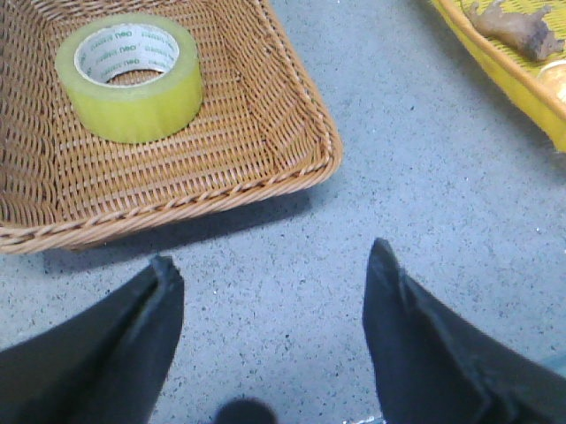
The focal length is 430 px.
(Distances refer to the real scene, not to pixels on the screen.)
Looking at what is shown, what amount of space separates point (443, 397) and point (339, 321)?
23.2 cm

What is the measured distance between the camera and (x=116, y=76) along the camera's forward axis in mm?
412

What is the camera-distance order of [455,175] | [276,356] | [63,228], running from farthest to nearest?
[455,175], [276,356], [63,228]

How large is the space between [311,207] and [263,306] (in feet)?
0.30

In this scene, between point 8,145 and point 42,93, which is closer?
point 8,145

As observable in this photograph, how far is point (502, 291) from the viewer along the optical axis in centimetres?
32.2

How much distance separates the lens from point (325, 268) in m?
0.33

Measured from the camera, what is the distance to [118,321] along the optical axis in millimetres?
80

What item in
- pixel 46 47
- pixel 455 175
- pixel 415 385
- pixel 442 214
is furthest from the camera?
pixel 46 47

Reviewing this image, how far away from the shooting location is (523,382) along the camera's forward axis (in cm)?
6.5

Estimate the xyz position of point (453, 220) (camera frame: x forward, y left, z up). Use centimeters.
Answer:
(35.6, -13.9, -2.3)

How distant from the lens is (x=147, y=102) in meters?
0.34

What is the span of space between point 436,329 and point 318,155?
0.764 feet

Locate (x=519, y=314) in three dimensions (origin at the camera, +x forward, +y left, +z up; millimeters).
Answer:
(313, -169, -87)

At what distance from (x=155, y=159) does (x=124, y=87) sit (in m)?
0.06

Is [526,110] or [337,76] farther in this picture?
[337,76]

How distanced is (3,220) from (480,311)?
1.060 feet

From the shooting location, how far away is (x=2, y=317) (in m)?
0.29

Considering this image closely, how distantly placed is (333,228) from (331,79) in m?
0.18

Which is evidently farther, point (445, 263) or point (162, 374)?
point (445, 263)

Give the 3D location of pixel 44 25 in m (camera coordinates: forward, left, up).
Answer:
(0.446, 0.244, 0.171)

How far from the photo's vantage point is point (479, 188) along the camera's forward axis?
0.38 m

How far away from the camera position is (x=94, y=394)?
7.1cm
